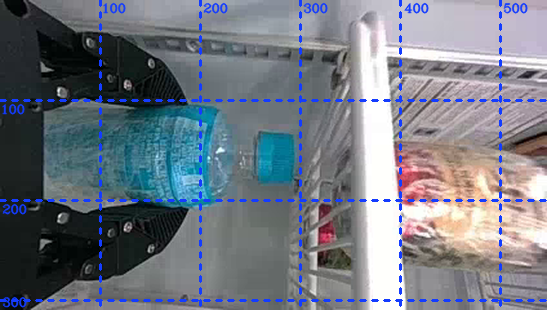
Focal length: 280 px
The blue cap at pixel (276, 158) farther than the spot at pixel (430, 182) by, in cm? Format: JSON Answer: {"value_cm": 4.1}
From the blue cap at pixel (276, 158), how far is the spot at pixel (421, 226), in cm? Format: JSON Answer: {"value_cm": 8.4}
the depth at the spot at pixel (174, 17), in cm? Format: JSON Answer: {"value_cm": 15.9}
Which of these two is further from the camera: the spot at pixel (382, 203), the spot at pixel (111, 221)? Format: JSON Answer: {"value": "spot at pixel (111, 221)"}
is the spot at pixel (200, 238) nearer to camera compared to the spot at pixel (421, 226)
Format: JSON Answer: {"value": false}
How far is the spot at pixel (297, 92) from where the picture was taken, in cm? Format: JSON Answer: {"value_cm": 21.8}
